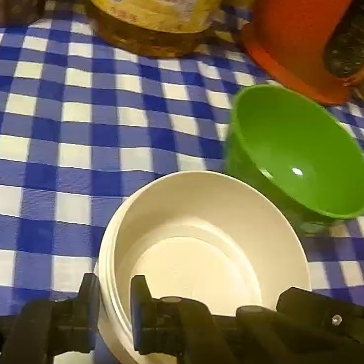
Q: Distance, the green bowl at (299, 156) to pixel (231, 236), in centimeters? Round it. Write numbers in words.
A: Eighteen centimetres
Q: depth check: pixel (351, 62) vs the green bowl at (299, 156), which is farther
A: Pixel (351, 62)
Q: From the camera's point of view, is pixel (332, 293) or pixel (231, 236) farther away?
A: Pixel (332, 293)
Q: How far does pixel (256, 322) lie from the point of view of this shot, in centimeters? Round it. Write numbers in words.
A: Nine centimetres
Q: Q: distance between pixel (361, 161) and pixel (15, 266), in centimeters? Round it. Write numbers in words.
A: Thirty-one centimetres
